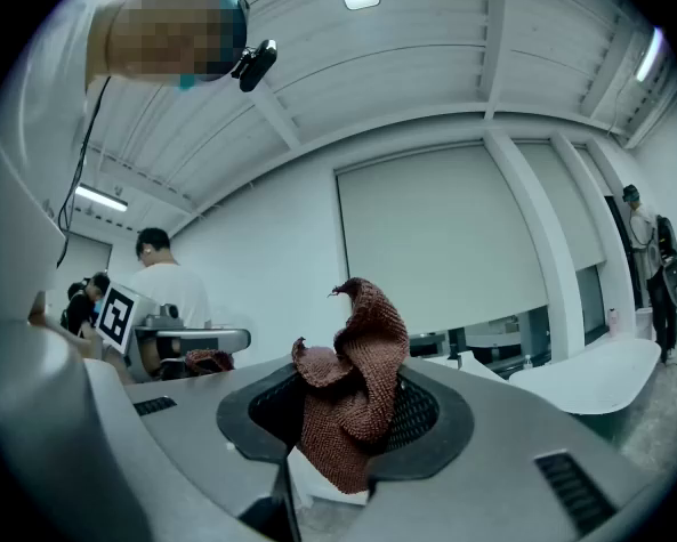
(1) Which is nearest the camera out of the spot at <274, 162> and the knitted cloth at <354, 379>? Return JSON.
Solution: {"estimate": "knitted cloth at <354, 379>"}
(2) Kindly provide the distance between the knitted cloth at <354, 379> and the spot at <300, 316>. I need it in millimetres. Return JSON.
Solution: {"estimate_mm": 1223}
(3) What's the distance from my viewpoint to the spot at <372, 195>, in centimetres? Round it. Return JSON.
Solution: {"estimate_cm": 143}
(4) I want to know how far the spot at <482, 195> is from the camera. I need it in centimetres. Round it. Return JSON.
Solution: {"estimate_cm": 109}
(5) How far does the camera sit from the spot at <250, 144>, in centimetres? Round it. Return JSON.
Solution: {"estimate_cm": 143}
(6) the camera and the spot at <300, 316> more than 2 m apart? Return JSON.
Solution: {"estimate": false}
